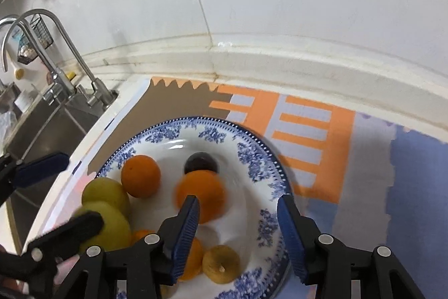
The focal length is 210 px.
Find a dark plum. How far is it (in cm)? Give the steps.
Position in the image: (201, 162)
Edges: (184, 163), (217, 162)
Size in pixels = sqrt((217 - 184)^2 + (163 - 162)^2) = 33 px
Real size: about 2.7 cm
Distance from the camera = focal length * real size / size in pixels = 210 * 2.7 / 33 = 17.2 cm
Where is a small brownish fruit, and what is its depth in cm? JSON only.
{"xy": [220, 264], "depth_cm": 11.7}
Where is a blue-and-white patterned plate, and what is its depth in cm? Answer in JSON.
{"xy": [258, 158], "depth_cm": 17.5}
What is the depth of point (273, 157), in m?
0.171
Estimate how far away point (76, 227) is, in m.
0.080
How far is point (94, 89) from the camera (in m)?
0.306
